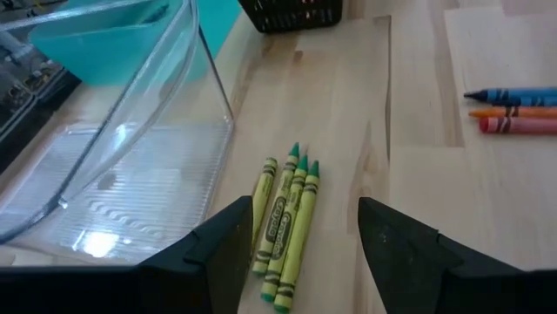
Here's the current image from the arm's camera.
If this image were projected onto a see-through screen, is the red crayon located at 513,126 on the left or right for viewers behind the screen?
Left.
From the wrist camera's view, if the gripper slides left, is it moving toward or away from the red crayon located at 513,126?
Away from.
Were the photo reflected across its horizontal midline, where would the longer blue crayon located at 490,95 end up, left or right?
Right.
